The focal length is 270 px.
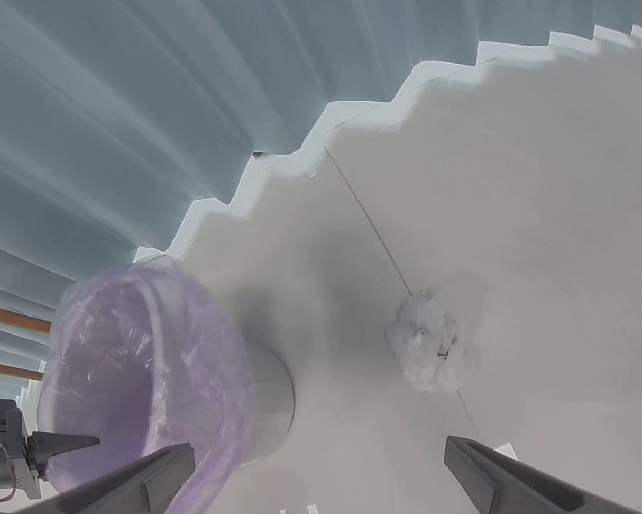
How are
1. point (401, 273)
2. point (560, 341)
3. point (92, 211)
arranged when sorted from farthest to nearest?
point (92, 211) → point (401, 273) → point (560, 341)

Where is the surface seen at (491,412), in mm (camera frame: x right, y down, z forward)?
(188, 159, 234)

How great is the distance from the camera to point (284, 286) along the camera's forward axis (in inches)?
16.99

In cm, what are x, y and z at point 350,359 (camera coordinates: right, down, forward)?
(3.9, 13.1, 33.7)

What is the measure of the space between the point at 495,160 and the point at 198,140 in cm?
48.5

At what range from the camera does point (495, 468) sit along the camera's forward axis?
5.4 centimetres

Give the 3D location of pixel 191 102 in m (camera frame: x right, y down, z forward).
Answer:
(-0.216, -0.270, 0.424)

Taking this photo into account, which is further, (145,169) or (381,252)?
(145,169)

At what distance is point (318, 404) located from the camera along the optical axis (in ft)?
1.060

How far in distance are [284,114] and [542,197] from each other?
435 millimetres

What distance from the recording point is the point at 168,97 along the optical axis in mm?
387

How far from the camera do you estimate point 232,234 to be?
1.741ft

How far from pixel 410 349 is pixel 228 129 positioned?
0.492m

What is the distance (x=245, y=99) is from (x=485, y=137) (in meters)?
0.405

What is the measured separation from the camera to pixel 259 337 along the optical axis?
40.6cm

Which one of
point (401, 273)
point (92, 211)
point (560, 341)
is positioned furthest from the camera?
point (92, 211)

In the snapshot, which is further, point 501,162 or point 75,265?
point 75,265

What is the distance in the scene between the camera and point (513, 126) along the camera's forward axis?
0.382 metres

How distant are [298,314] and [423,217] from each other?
230mm

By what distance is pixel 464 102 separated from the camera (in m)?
0.440

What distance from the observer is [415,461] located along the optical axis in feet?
0.789

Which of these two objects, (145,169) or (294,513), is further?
(145,169)

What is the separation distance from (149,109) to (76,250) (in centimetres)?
37.9
